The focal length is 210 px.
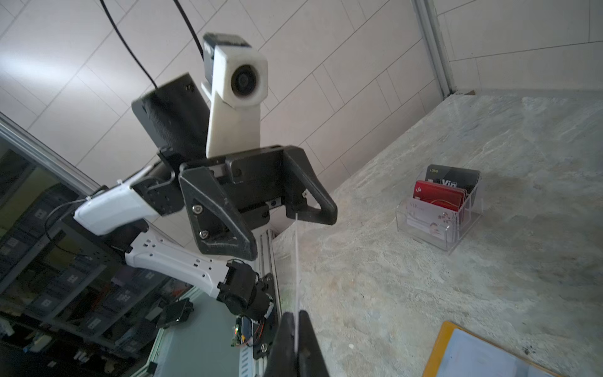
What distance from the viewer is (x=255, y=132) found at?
19.4 cm

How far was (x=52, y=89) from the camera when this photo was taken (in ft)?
1.786

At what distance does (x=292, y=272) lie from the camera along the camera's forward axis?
1.895 ft

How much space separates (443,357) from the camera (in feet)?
0.899

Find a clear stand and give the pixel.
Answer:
[437,225]

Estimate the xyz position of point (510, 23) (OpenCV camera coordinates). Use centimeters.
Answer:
(46.1, -35.3, 44.7)

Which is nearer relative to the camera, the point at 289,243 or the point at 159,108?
the point at 159,108

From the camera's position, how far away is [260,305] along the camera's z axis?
49.9 centimetres

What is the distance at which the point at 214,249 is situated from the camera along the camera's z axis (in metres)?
0.165

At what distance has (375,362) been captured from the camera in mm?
325

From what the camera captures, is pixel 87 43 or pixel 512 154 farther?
pixel 87 43

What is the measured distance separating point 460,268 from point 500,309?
0.217ft

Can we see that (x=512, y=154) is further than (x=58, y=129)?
No

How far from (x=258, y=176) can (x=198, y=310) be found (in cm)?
72.9

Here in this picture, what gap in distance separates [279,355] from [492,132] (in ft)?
2.022

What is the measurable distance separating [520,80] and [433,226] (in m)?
0.430

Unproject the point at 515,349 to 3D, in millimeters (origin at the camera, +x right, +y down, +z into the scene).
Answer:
(265, 160, 248)

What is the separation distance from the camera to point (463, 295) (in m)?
0.309

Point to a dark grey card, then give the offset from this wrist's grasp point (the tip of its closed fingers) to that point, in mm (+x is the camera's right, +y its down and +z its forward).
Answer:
[457,177], offset (289, -91, 270)

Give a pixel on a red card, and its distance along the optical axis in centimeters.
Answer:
(439,195), 37.5 centimeters
